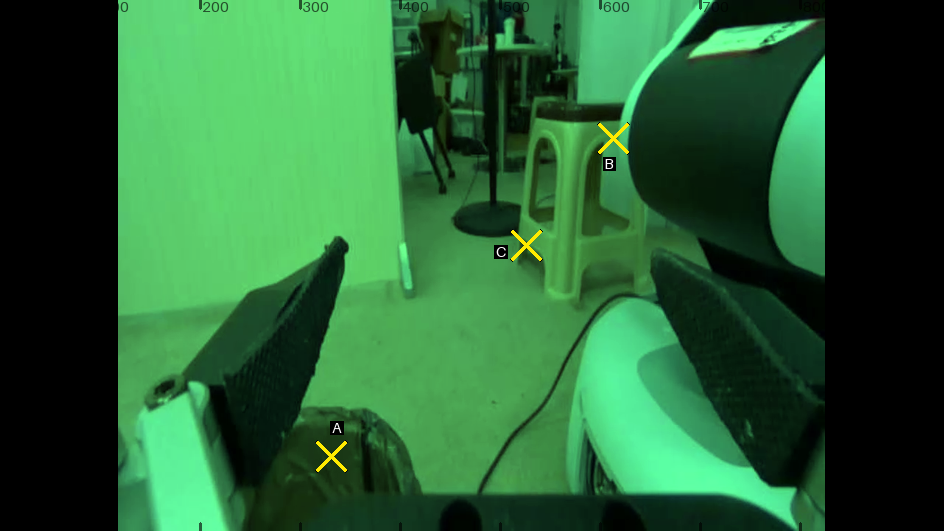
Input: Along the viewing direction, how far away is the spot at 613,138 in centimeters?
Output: 106.9 cm.
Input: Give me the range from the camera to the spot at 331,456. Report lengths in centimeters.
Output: 36.3 cm.
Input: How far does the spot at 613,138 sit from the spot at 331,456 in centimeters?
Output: 99.8 cm.
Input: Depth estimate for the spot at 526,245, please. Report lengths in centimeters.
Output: 141.4 cm.
